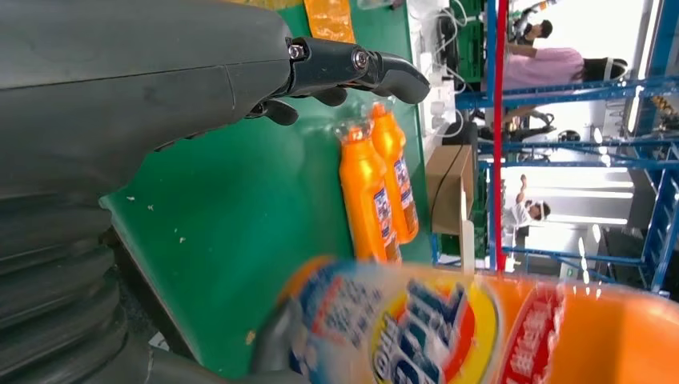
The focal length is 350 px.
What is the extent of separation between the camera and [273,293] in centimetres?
42.6

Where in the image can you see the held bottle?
(448,328)
